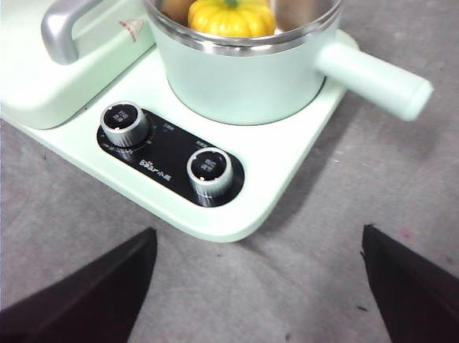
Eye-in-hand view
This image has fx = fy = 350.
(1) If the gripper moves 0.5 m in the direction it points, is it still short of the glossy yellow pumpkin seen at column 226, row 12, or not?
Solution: no
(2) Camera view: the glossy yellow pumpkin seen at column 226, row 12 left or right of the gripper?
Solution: left
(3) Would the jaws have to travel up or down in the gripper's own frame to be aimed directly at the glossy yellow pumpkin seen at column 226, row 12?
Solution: up
